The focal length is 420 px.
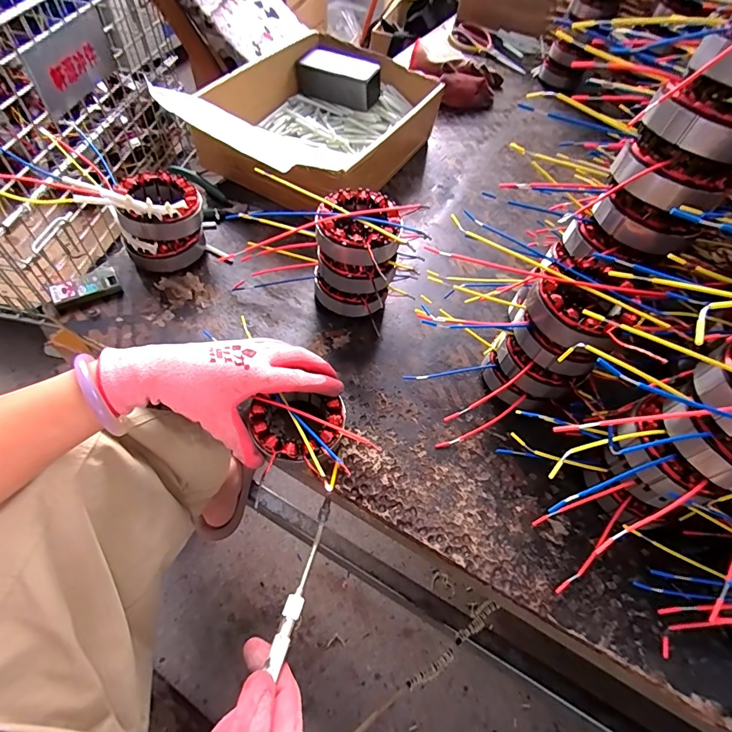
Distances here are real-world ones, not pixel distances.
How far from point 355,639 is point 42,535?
64.5 centimetres

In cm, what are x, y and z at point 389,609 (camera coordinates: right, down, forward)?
(4.6, 47.4, 81.4)

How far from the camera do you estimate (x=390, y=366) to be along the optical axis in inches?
18.30

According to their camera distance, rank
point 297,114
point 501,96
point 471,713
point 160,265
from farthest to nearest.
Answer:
point 501,96
point 471,713
point 297,114
point 160,265

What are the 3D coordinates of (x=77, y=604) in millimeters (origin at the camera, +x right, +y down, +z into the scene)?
(-237, 196, 344)

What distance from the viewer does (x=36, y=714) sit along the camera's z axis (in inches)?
12.90

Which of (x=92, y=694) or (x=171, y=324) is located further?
(x=171, y=324)

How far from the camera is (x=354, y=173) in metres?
0.518

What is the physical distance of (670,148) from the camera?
315 millimetres

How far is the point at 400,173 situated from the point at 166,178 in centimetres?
34.7

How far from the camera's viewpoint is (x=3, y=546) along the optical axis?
1.006 ft

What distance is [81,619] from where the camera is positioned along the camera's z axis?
0.346 m

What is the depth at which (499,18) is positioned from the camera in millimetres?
993

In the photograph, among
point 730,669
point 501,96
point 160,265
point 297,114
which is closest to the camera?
point 730,669

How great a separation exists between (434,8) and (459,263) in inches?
37.73

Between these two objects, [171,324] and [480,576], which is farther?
[171,324]

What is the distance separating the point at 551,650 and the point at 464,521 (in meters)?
0.618

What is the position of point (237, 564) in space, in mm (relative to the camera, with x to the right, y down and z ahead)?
(-259, 400, 841)

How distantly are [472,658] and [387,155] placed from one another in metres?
0.874

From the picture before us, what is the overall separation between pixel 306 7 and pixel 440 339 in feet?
4.983

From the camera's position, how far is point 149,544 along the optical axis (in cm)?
43.4

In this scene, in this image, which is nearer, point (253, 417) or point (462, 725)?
point (253, 417)

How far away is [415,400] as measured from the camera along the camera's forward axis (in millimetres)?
447
